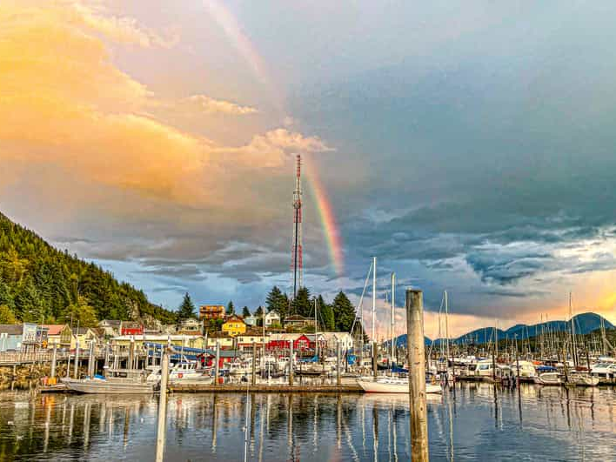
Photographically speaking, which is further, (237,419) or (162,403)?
(237,419)

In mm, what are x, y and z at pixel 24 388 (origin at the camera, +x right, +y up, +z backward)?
(-39300, -21896, -75167)

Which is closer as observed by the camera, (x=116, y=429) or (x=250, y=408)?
(x=116, y=429)

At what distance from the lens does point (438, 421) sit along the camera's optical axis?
46.7m

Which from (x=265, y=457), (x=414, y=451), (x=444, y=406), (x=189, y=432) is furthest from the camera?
(x=444, y=406)

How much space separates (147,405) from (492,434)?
35.3 m

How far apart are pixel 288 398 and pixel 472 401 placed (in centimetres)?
2205

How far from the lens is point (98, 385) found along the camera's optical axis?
68.3 m

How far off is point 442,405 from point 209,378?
3289 centimetres

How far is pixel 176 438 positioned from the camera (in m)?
37.2

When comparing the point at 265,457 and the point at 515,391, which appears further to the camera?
the point at 515,391

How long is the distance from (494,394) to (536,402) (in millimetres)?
10910

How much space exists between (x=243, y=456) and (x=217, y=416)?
18.3 metres

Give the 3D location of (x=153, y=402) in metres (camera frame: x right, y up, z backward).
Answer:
(-17.36, -19.31, -60.57)

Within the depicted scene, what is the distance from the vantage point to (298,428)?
4127 centimetres

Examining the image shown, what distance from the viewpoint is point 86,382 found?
224 feet

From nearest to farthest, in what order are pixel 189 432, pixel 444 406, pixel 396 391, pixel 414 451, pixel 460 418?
pixel 414 451 < pixel 189 432 < pixel 460 418 < pixel 444 406 < pixel 396 391

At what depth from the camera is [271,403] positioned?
58.5 m

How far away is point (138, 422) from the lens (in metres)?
44.5

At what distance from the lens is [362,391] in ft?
232

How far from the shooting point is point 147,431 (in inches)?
1557

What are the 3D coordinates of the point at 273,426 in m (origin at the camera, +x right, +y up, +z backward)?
(-2.69, -15.39, -42.07)

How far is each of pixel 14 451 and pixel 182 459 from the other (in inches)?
388
